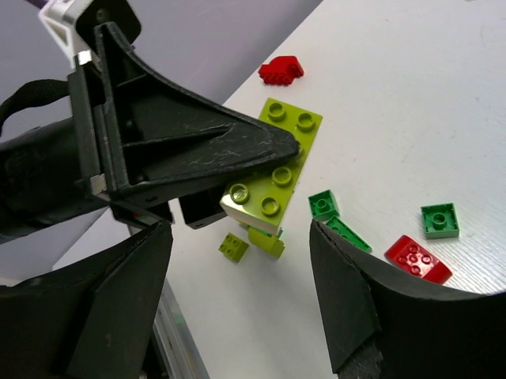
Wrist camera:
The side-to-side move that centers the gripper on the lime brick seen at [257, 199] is 0.008m right.
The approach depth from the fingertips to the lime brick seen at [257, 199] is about 0.013m.
